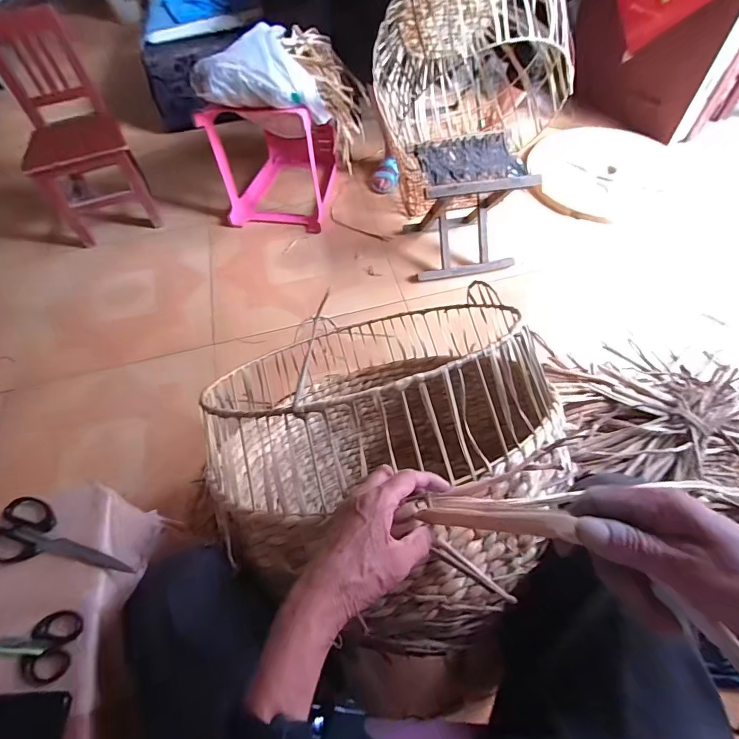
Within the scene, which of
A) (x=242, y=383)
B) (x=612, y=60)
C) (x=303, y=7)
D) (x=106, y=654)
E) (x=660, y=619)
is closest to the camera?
(x=660, y=619)

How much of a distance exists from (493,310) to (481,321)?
4.1 centimetres

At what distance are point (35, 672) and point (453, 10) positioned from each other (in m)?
1.667

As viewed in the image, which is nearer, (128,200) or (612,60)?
(128,200)

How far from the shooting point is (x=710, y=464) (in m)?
0.837

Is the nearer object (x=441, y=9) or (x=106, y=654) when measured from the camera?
(x=106, y=654)

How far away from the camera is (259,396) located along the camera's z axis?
0.770 m

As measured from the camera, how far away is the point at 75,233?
1.373m

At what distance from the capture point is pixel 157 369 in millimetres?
1147

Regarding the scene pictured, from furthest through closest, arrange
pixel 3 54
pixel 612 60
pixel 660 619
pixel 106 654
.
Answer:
pixel 612 60 → pixel 3 54 → pixel 106 654 → pixel 660 619

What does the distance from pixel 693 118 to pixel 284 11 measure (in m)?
1.622

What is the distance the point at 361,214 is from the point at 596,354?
0.912 m

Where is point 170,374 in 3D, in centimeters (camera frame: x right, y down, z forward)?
(-56.1, 1.3, 113.4)

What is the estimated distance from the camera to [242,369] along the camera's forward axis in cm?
72.5

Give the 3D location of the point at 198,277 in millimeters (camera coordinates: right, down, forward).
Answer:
(-567, -305, 1331)

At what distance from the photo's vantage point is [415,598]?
0.420m

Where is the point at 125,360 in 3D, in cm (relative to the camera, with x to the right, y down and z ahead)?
(-70.3, -2.7, 115.6)

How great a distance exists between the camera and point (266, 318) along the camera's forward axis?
1.228 m

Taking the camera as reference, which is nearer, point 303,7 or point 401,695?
point 401,695

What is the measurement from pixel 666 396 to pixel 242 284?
1.204 metres

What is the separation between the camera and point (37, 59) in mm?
1241

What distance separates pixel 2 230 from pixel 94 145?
35.62 inches

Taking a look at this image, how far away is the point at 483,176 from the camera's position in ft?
3.472
